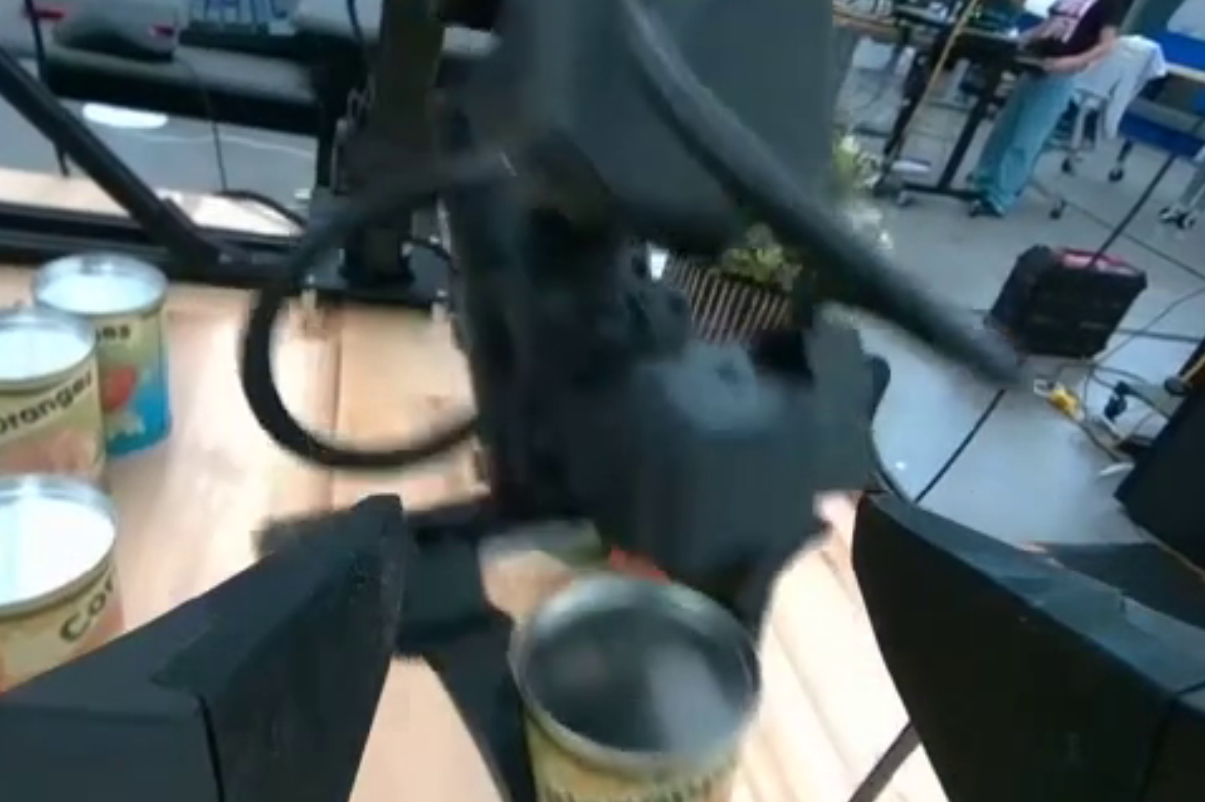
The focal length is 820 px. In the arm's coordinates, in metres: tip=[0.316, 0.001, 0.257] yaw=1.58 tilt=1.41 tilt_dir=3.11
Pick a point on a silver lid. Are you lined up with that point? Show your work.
Silver lid: at (13, 539)
Where the gripper would land if it went straight down: below the picture
Error right in the picture ~ -0.180 m
Error up in the picture ~ 0.142 m
Picture right, in the arm's axes = (cos(yaw), sin(yaw)) = (cos(1.58), sin(1.58)) = (-0.009, 1.000)
Picture up, in the arm's axes = (-sin(yaw), cos(yaw)) = (-1.000, -0.009)
Move = error right * picture right + error up * picture up = -0.180 * (-0.009, 1.000) + 0.142 * (-1.000, -0.009) = (-0.140, -0.181) m
New position = tip + move = (0.316, 0.001) + (-0.140, -0.181) = (0.176, -0.180) m
Distance to move = sqrt((-0.140)**2 + (-0.181)**2) = 0.229 m
Lined up (within 0.02 m)? 0.229 >= 0.02, so no
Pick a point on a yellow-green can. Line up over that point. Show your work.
Yellow-green can: at (13, 353)
Where the gripper would land if it went straight down: below the picture
Error right in the picture ~ -0.241 m
Error up in the picture ~ 0.251 m
Picture right, in the arm's axes = (cos(yaw), sin(yaw)) = (cos(1.58), sin(1.58)) = (-0.009, 1.000)
Picture up, in the arm's axes = (-sin(yaw), cos(yaw)) = (-1.000, -0.009)
Move = error right * picture right + error up * picture up = -0.241 * (-0.009, 1.000) + 0.251 * (-1.000, -0.009) = (-0.249, -0.243) m
New position = tip + move = (0.316, 0.001) + (-0.249, -0.243) = (0.067, -0.242) m
Distance to move = sqrt((-0.249)**2 + (-0.243)**2) = 0.348 m
Lined up already (within 0.02 m)? 0.348 >= 0.02, so no
